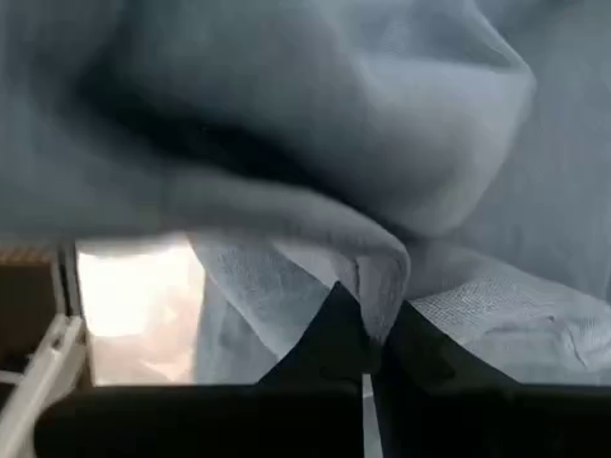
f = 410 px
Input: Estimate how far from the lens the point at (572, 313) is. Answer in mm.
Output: around 167 mm
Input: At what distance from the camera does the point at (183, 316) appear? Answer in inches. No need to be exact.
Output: around 10 in
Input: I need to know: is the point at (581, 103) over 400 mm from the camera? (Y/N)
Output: N
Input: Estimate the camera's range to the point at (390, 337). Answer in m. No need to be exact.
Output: around 0.08 m
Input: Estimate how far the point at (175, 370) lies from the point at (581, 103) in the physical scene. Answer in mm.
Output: around 256 mm
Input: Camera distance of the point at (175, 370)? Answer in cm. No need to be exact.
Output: around 26 cm
